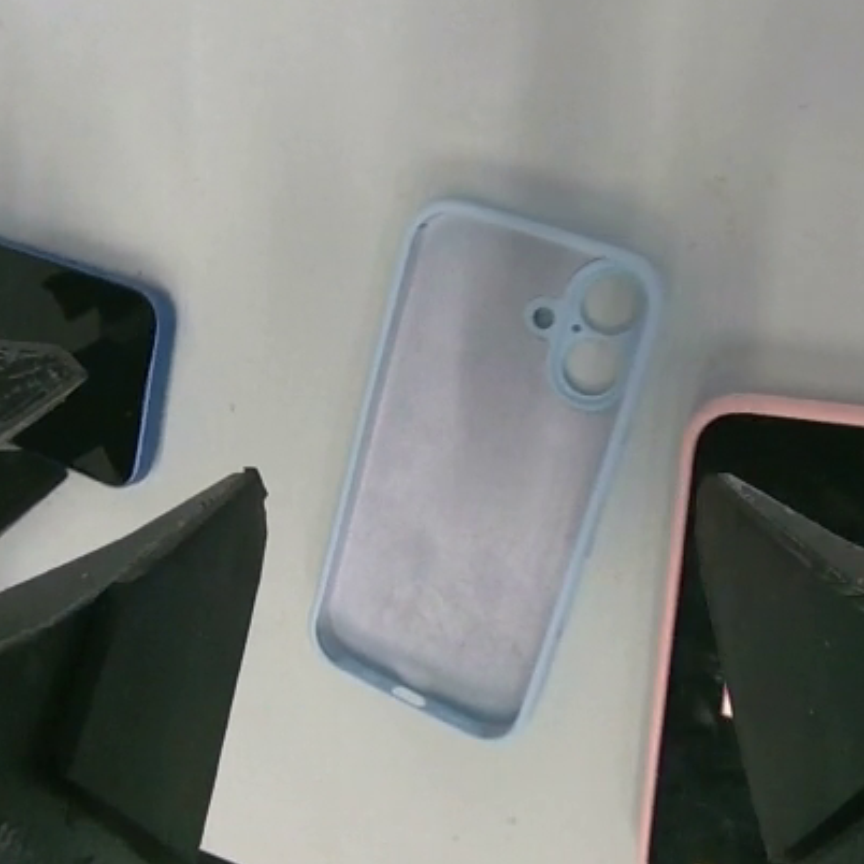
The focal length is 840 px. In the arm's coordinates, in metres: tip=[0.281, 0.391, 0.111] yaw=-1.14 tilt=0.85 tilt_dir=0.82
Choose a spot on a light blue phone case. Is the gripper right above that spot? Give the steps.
Light blue phone case: pixel (488, 463)
Where the gripper would land: (612, 425)
Offset right in the image ≈ -0.038 m
Offset up in the image ≈ -0.014 m
Image right, in the arm's axes = (cos(yaw), sin(yaw)) = (cos(-1.14), sin(-1.14)) = (0.418, -0.909)
Image up, in the arm's axes = (-sin(yaw), cos(yaw)) = (0.909, 0.418)
Move = offset right × image right + offset up × image up = -0.038 × (0.418, -0.909) + (-0.014) × (0.909, 0.418) = (-0.029, 0.029) m
Target = tip + move = (0.281, 0.391) + (-0.029, 0.029) = (0.252, 0.420) m
Length of the move = √((-0.029)² + 0.029²) = 0.041 m
Lined up (within 0.02 m)? 0.041 ≥ 0.02, so no
